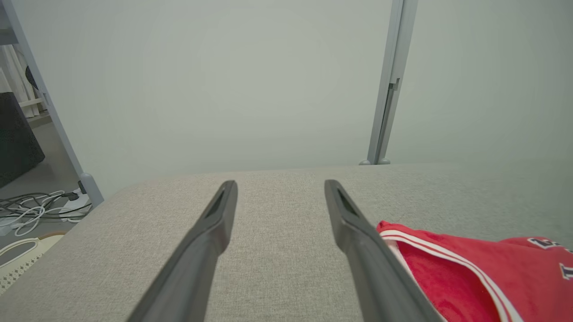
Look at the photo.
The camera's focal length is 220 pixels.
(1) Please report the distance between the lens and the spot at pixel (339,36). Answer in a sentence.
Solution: I'd estimate 0.580 m.
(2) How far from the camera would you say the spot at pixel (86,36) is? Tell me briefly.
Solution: Close to 0.534 m.
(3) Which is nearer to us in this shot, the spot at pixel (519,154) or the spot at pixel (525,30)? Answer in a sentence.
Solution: I'd say the spot at pixel (525,30).
